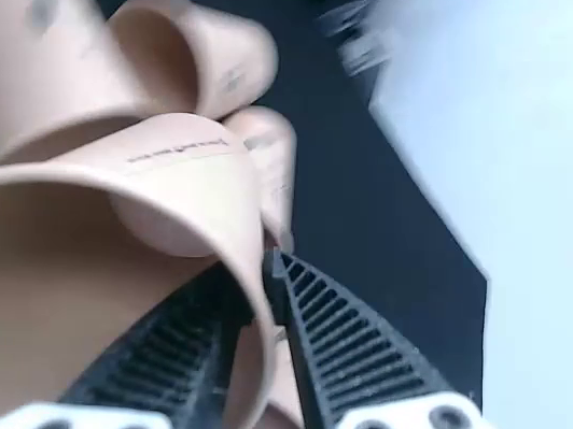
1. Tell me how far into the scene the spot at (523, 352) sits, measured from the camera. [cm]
67.9
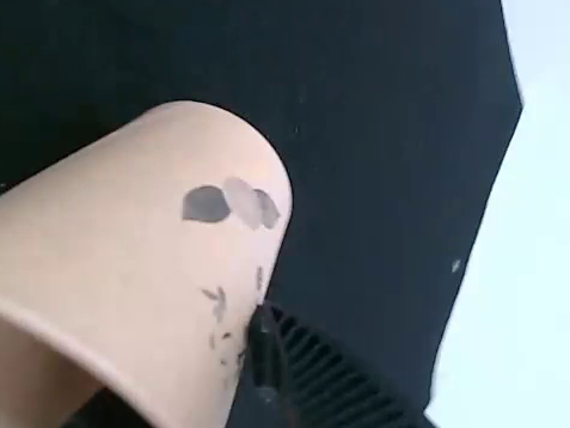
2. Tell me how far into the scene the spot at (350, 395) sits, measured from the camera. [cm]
9.7
